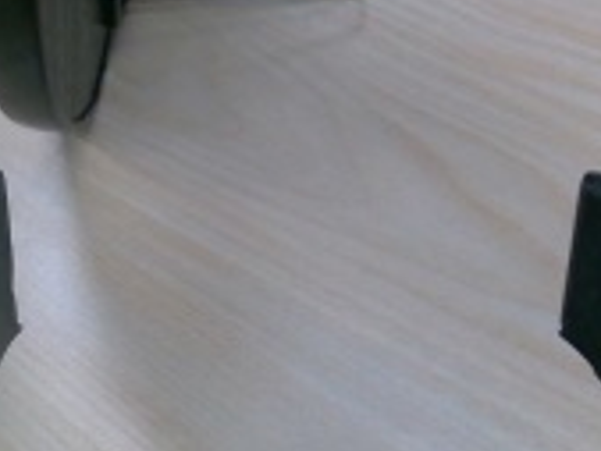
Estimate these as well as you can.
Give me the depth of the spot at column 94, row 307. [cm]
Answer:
Close to 17.5 centimeters.
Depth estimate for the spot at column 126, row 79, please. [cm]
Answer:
Depth: 21.2 centimeters.
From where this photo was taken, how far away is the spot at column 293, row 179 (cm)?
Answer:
Estimated at 19.5 centimeters.
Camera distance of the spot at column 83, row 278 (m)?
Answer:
About 0.179 meters.
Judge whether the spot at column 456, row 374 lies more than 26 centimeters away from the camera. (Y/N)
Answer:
N.
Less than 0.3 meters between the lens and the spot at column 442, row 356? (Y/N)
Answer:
Y.
